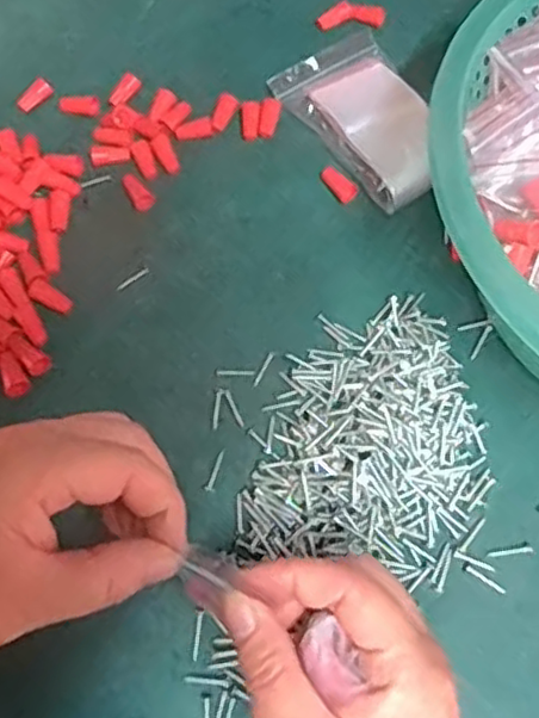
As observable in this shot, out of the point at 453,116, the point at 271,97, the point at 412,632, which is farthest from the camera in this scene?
the point at 271,97

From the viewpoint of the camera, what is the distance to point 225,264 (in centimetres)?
40.2

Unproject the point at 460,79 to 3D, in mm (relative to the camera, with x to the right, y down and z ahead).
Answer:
(86, -126, 318)

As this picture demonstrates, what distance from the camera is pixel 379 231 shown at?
406mm

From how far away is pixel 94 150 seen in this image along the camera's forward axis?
1.408ft

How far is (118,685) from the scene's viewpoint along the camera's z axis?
13.22 inches

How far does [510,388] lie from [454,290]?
60mm

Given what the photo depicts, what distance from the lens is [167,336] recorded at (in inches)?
15.43

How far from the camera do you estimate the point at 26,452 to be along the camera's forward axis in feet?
0.85

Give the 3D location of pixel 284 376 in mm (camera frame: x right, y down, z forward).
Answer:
(8, 8, 377)

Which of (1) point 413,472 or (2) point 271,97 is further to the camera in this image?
(2) point 271,97

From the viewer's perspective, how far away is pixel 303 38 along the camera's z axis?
460 mm

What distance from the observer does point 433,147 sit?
314 mm

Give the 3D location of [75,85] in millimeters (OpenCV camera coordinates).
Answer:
(-122, -173, 458)

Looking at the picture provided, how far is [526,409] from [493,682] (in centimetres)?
12.4

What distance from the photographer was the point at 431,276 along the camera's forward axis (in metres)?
0.40

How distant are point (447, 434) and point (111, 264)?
0.661 feet

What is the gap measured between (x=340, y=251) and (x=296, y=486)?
0.13m

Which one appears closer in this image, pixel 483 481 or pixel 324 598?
pixel 324 598

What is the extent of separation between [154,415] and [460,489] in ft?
0.50

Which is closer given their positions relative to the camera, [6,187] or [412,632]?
[412,632]

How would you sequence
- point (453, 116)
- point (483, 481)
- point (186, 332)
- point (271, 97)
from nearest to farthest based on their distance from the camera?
1. point (453, 116)
2. point (483, 481)
3. point (186, 332)
4. point (271, 97)

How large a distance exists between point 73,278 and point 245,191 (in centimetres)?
10.7
